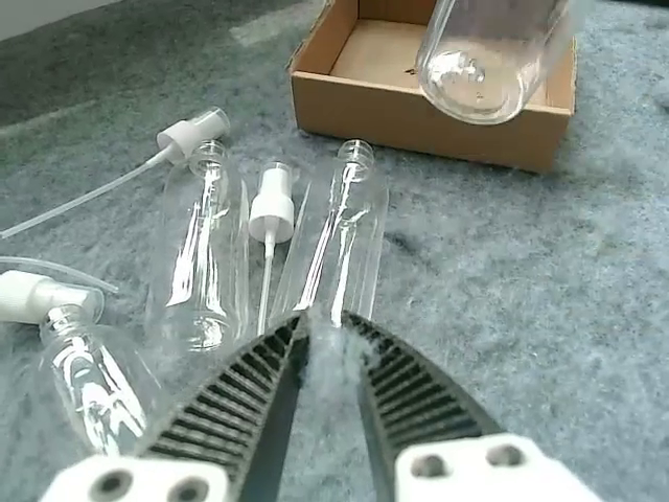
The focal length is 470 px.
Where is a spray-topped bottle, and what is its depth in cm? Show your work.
Location: (199, 293)
Opposite edges: (156, 247), (247, 252)
Apparent size = √((247 - 156)² + (252 - 247)²) = 91 px
Real size ≈ 4.7 cm
Depth = focal length · real size / apparent size = 470 · 4.7 / 91 = 24.3 cm
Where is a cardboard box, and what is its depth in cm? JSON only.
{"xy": [353, 81], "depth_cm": 26.1}
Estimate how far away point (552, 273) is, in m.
0.231
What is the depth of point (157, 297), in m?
0.226
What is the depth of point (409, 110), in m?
0.261
